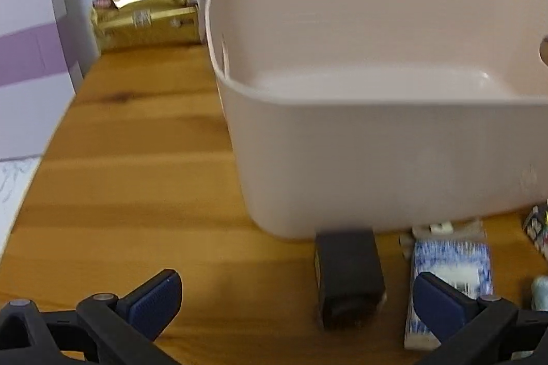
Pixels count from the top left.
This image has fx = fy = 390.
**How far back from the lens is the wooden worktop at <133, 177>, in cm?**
It's about 27.7 centimeters away.

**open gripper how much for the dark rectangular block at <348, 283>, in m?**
Looks like 0.034 meters.

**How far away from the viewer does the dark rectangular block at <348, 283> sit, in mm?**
Around 189 millimeters.

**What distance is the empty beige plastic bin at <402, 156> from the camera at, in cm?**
The camera is 17.4 centimeters from the empty beige plastic bin at <402, 156>.

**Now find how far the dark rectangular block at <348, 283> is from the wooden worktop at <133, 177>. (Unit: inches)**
It's about 7.2 inches.

